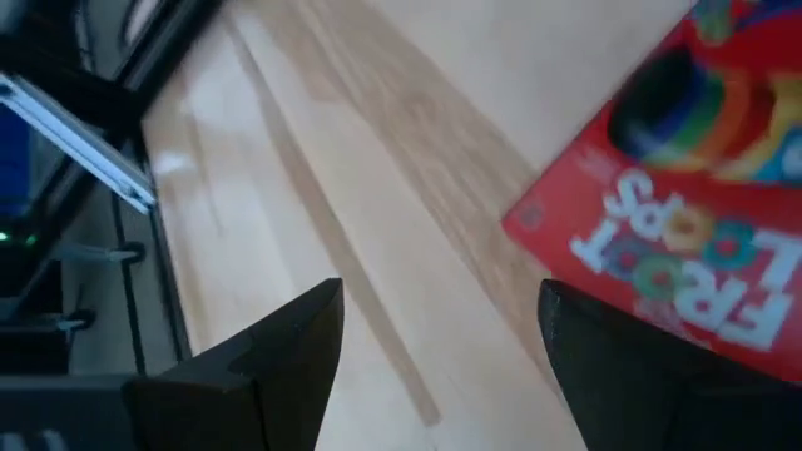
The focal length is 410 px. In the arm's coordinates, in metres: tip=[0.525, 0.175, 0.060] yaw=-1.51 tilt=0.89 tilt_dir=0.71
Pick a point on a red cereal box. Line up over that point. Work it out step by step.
Red cereal box: pixel (658, 214)
Going straight down, the gripper lands at: (524, 315)
Error right in the image ≈ 0.050 m
Error up in the image ≈ 0.029 m
Image right, in the arm's axes = (cos(yaw), sin(yaw)) = (cos(-1.51), sin(-1.51)) = (0.061, -0.998)
Image up, in the arm's axes = (-sin(yaw), cos(yaw)) = (0.998, 0.061)
Move = error right · image right + error up · image up = 0.050 · (0.061, -0.998) + 0.029 · (0.998, 0.061) = (0.032, -0.048) m
Goal = tip + move = (0.525, 0.175) + (0.032, -0.048) = (0.557, 0.127) m
Distance to move = √(0.032² + (-0.048)²) = 0.058 m
Lined up before the move (within 0.02 m)? 0.058 ≥ 0.02, so no
